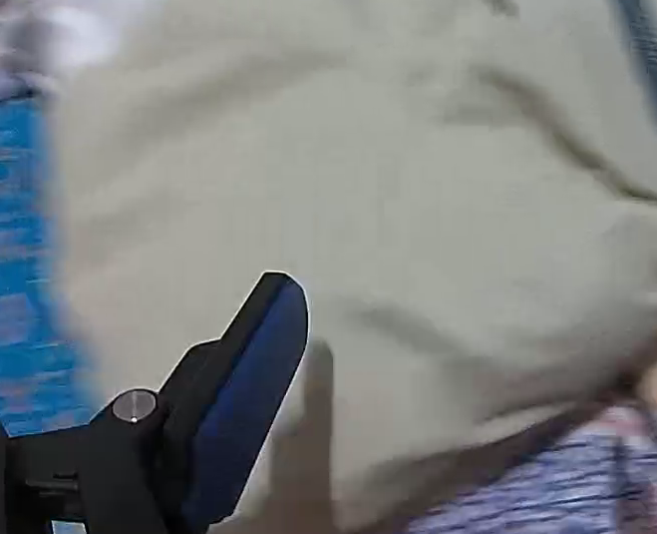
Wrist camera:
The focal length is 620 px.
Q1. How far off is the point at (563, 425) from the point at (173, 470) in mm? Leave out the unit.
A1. 198

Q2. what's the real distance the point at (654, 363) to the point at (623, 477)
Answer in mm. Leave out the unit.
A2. 55

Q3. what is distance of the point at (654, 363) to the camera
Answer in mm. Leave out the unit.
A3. 239

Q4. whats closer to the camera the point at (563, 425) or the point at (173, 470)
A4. point at (173, 470)

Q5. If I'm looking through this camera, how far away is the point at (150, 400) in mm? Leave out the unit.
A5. 87

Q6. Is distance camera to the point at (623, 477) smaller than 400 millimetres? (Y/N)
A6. Y.

